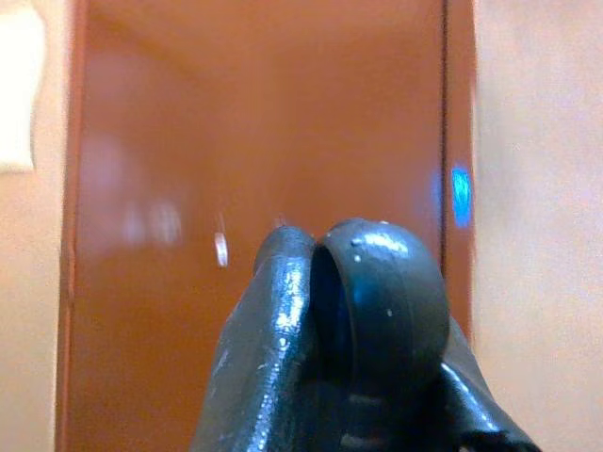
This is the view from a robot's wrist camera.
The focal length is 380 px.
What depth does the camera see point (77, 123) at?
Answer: Its depth is about 0.872 m.
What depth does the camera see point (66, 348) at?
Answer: Its depth is about 0.861 m.
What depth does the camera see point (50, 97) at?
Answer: Its depth is about 0.973 m.
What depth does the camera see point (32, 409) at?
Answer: Its depth is about 0.962 m.
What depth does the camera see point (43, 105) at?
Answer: Its depth is about 0.975 m.
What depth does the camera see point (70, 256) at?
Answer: Its depth is about 0.870 m.
